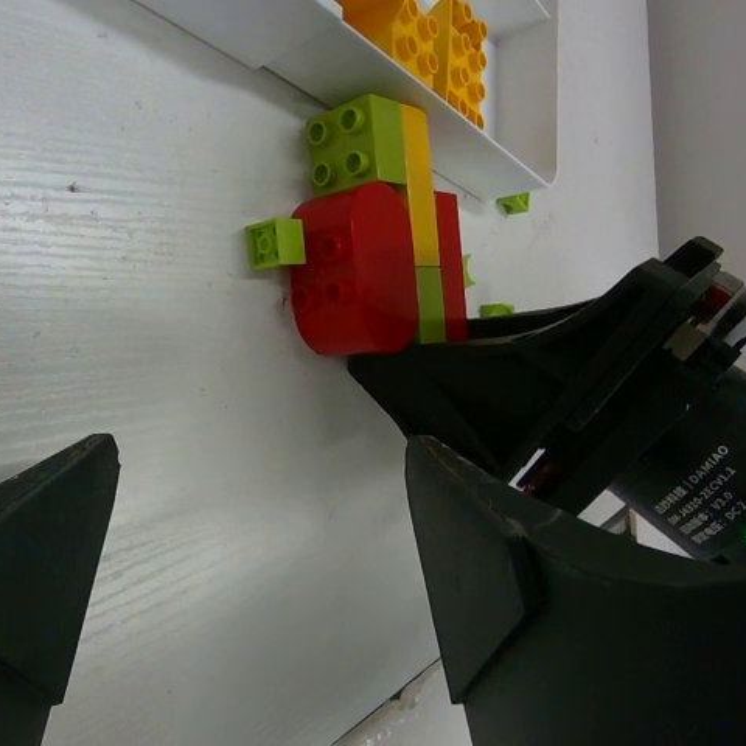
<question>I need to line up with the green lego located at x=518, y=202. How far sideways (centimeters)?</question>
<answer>Right: 14.1 cm</answer>
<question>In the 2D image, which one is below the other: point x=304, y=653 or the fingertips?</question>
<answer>Point x=304, y=653</answer>
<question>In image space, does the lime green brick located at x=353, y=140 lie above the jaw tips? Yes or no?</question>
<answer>Yes</answer>
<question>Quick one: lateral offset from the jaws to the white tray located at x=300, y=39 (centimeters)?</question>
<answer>Right: 0.9 cm</answer>
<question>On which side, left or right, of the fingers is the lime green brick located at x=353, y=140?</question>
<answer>Right</answer>
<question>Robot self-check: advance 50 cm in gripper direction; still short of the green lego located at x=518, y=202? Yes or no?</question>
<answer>No</answer>
